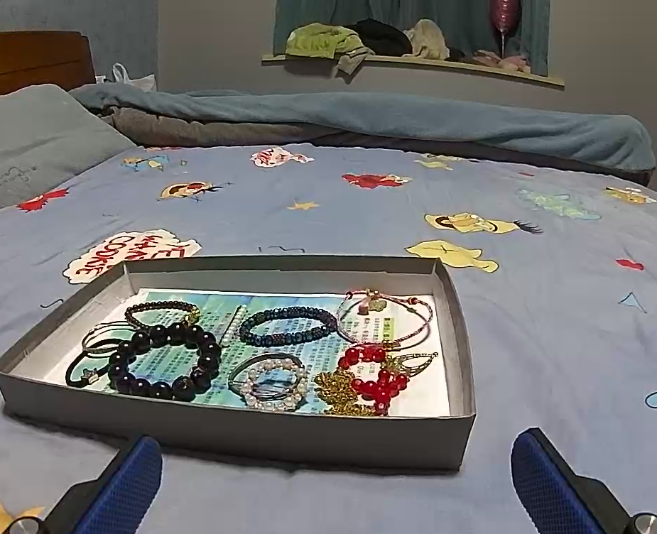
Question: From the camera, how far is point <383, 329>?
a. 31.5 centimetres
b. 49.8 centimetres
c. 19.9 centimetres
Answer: a. 31.5 centimetres

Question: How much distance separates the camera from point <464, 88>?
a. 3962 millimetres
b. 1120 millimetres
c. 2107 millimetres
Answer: c. 2107 millimetres

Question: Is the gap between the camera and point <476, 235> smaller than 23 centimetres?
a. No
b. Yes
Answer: a. No

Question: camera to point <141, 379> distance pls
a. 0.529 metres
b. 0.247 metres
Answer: b. 0.247 metres

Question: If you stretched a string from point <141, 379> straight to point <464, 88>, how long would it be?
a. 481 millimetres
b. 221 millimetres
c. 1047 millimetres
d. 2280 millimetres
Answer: d. 2280 millimetres

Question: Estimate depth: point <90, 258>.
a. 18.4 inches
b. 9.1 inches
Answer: a. 18.4 inches

